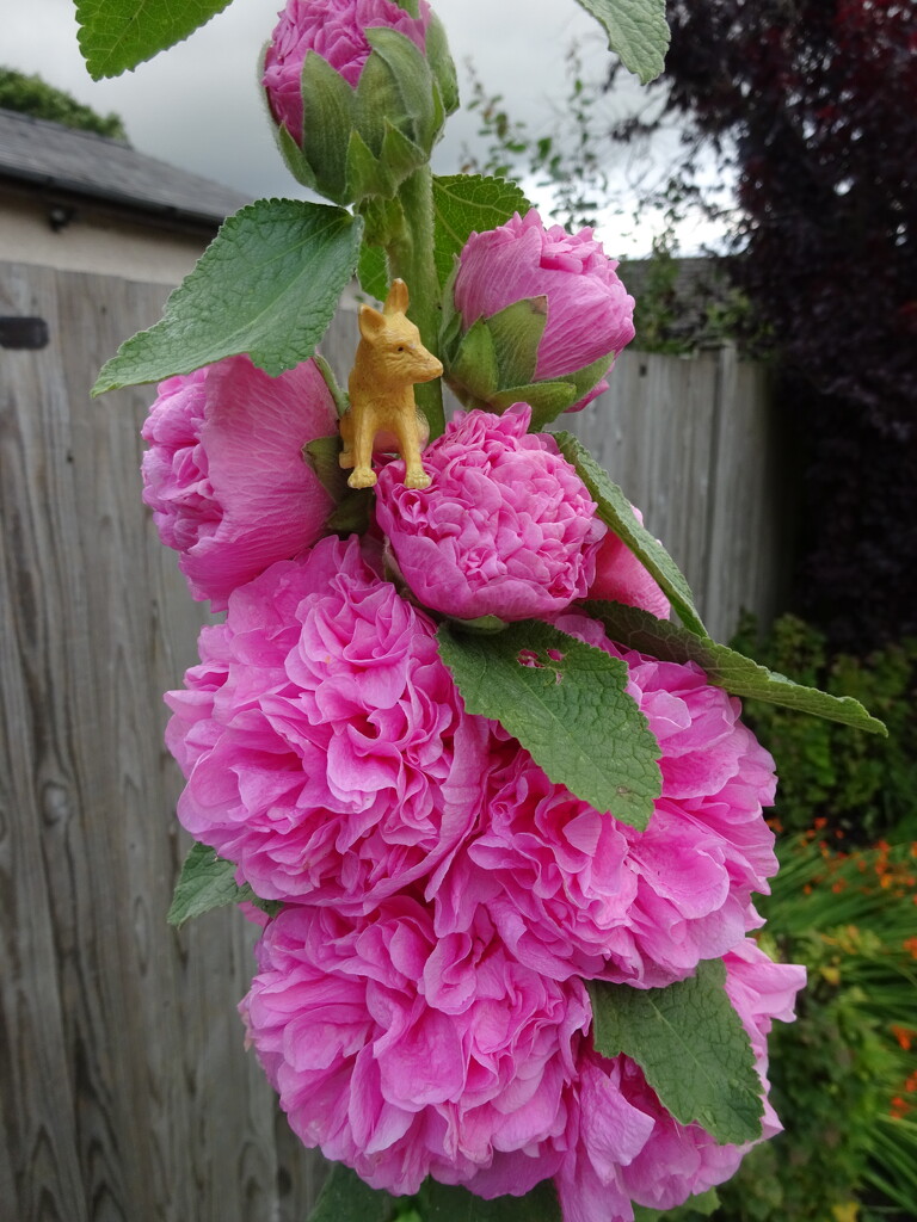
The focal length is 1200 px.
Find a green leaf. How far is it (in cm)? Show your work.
Location: (725, 665)
Opposite edges: (586, 606), (886, 733)
Span in the image = √((886 − 586)² + (733 − 606)²) = 326 px
True span ≈ 7.5 cm
Depth = focal length × true span ÷ span in the image = 1200 × 7.5 ÷ 326 = 27.6 cm
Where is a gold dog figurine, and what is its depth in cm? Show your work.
Location: (388, 393)
Opposite edges: (370, 486), (395, 281)
Span in the image = √((395 − 370)² + (486 − 281)²) = 207 px
True span ≈ 4.5 cm
Depth = focal length × true span ÷ span in the image = 1200 × 4.5 ÷ 207 = 26.1 cm
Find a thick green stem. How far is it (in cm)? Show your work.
Location: (419, 281)
Opposite edges: (412, 174), (435, 437)
Span in the image = √((435 − 412)² + (437 − 174)²) = 264 px
True span ≈ 6.4 cm
Depth = focal length × true span ÷ span in the image = 1200 × 6.4 ÷ 264 = 29.1 cm
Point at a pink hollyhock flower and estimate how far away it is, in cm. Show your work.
Location: (324, 734)
Opposite edges: (291, 562), (357, 907)
Span in the image = √((357 − 291)² + (907 − 562)²) = 351 px
True span ≈ 7.3 cm
Depth = focal length × true span ÷ span in the image = 1200 × 7.3 ÷ 351 = 25.0 cm
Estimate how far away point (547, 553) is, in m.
0.252
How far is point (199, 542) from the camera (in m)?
0.262
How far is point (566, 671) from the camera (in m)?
0.262
